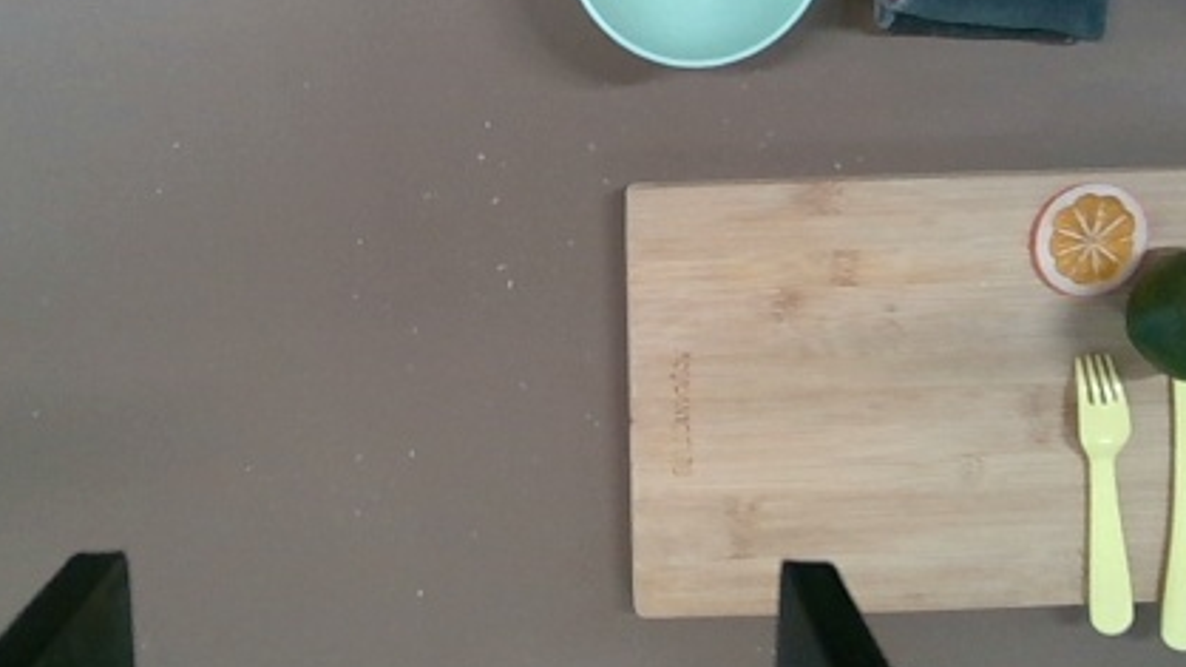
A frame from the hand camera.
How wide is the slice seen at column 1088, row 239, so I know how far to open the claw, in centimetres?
roughly 5.6 cm

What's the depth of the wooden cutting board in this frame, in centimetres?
roughly 56.7 cm

